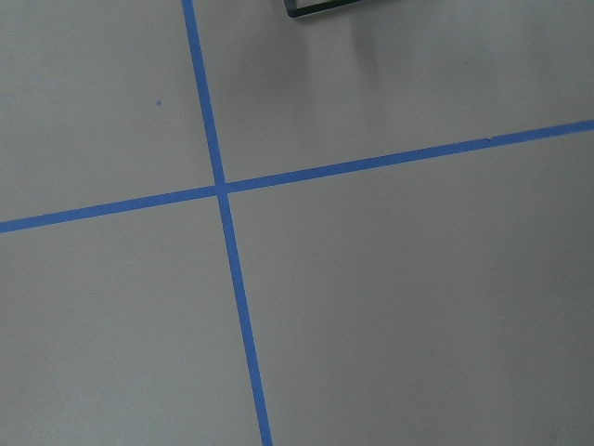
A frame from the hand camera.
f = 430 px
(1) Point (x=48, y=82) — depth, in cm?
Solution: 41.1 centimetres
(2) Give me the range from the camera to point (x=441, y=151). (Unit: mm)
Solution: 425 millimetres
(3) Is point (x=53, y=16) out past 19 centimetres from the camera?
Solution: yep
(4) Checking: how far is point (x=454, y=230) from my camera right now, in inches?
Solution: 16.9 inches
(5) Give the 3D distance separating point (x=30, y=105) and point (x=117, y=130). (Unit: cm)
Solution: 8.6 centimetres
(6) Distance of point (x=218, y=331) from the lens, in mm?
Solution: 423 millimetres
